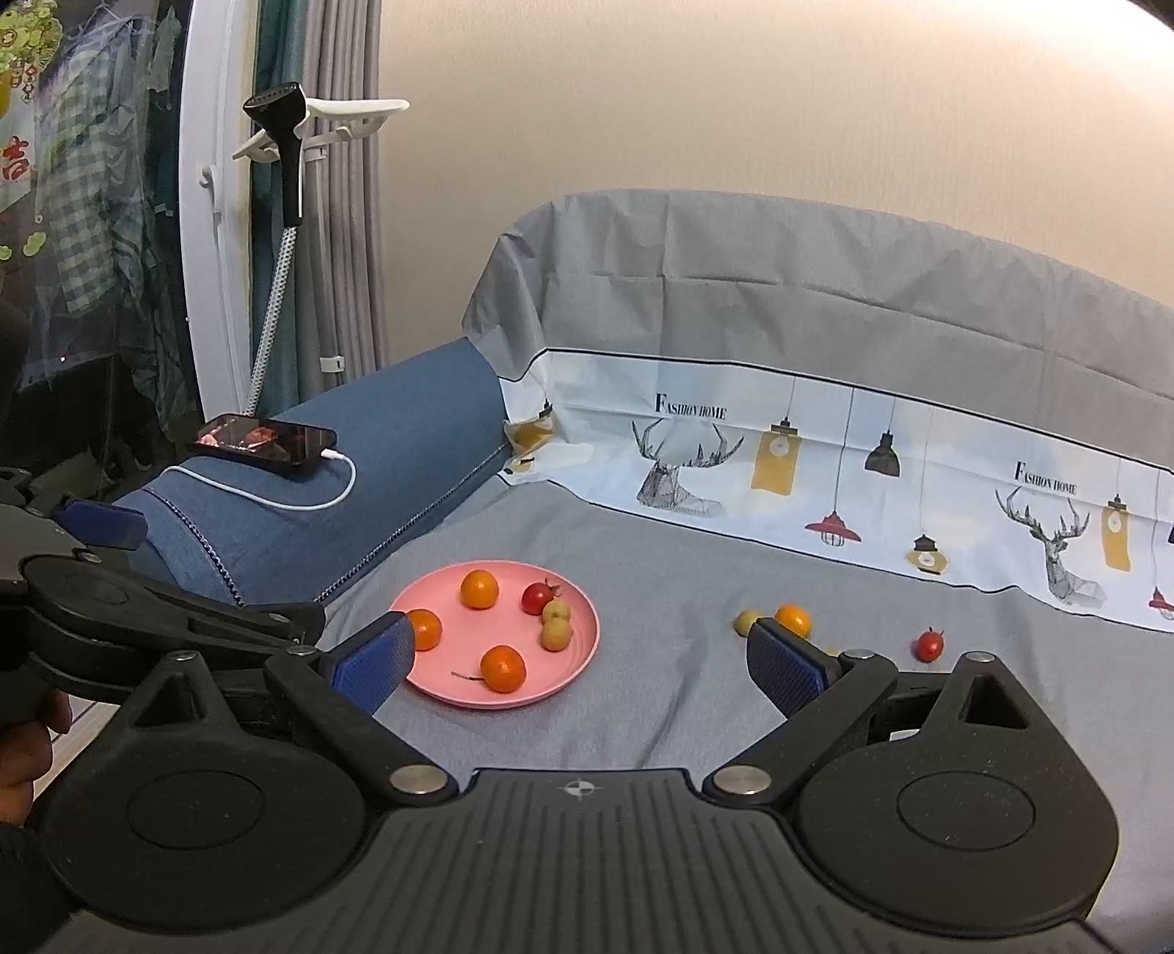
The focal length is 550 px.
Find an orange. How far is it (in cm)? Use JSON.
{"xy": [503, 667], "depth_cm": 43.8}
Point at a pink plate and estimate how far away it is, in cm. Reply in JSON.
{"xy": [467, 630], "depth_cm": 51.4}
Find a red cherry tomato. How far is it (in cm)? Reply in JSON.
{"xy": [536, 594], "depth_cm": 54.1}
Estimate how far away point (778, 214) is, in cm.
72.4
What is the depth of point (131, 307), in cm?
121.2
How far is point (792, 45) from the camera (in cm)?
66.2
